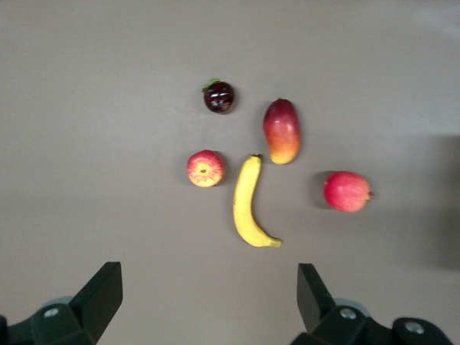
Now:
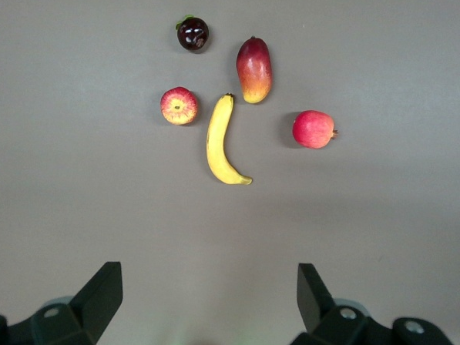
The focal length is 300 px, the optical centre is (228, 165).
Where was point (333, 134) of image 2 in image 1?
[368, 197]
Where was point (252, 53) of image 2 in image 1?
[279, 115]
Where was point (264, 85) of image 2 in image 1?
[292, 146]
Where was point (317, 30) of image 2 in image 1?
[347, 88]
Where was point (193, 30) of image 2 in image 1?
[219, 94]
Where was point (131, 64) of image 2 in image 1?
[158, 126]
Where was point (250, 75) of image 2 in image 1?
[278, 137]
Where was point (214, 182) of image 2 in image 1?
[241, 245]
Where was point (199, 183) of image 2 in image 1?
[226, 245]
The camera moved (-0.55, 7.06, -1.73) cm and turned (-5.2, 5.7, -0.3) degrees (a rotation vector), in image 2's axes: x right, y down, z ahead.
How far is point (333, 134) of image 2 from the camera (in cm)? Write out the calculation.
In image 1: (368, 197)
Lens distortion: small
Corrected for the turn = (368, 197) rotated by (5.2, -5.7, 0.3) degrees = (332, 170)
Parallax in y = 170 - 134 = 36 px
Pixels from centre = 170 - 165 = 5 px
Depth = (focal length · move down - pixels from centre · move ahead) / parallax = (300 · 7.06 - 5 · (-1.73)) / 36 = (2118 - (-8.65)) / 36 = 2126.65 / 36 = 59.1 cm
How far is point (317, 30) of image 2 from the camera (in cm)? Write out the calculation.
In image 1: (347, 88)
Lens distortion: small
Corrected for the turn = (347, 88) rotated by (5.2, -5.7, 0.3) degrees = (317, 62)
Parallax in y = 62 - 30 = 32 px
Pixels from centre = 62 - 165 = -103 px
Depth = (focal length · move down - pixels from centre · move ahead) / parallax = (300 · 7.06 - (-103) · (-1.73)) / 32 = (2118 - 178.19) / 32 = 1939.81 / 32 = 60.6 cm
